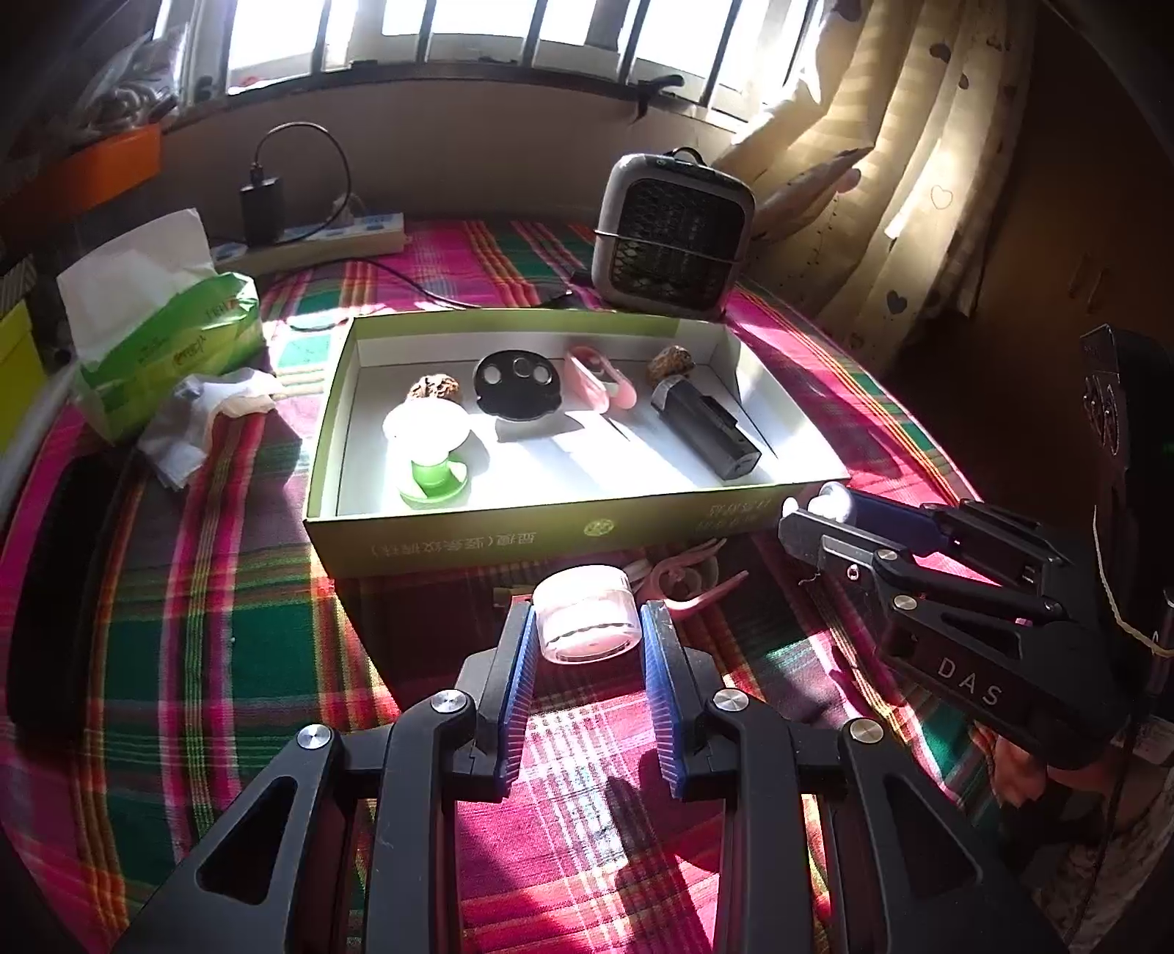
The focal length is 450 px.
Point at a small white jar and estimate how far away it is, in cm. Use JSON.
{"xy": [584, 613], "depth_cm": 10.9}
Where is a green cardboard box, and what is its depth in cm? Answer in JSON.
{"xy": [470, 551], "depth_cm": 15.8}
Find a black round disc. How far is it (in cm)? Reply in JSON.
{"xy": [518, 382], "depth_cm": 22.5}
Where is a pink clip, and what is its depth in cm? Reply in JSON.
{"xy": [599, 379], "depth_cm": 24.9}
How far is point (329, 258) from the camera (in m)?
0.340
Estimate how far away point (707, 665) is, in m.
0.090
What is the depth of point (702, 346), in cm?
29.4
